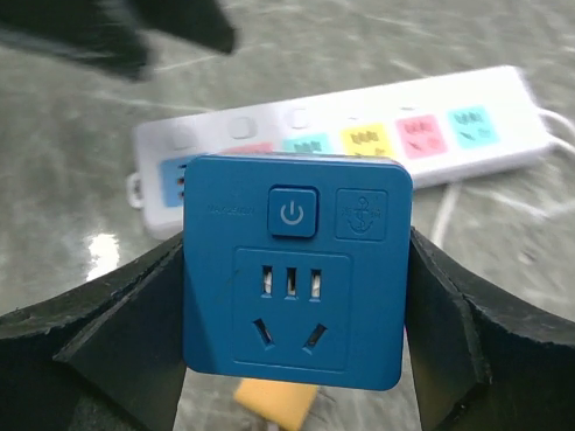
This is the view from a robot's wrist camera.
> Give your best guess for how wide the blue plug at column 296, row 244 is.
~57 mm
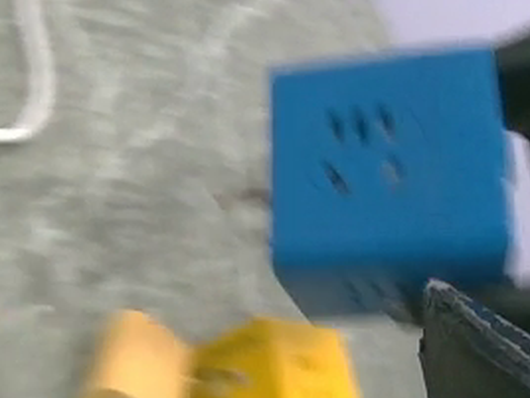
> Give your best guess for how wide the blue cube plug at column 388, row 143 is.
~57 mm
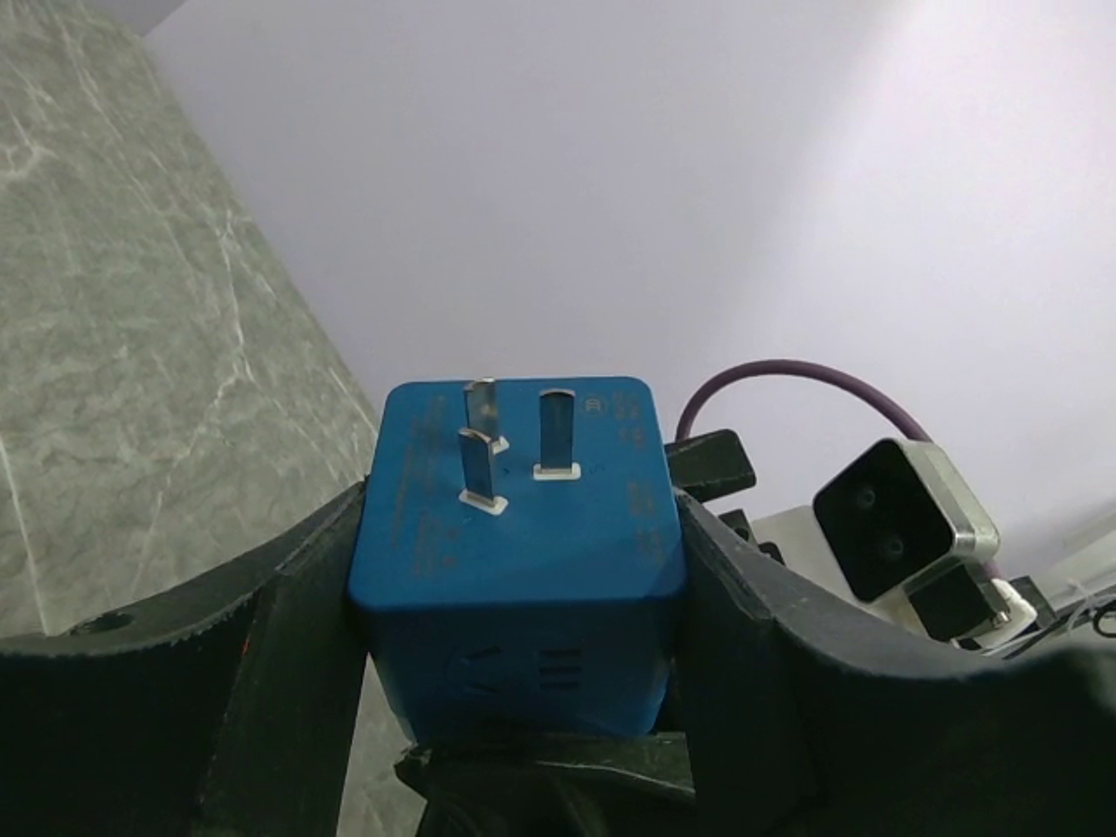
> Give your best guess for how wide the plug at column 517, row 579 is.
~57 mm
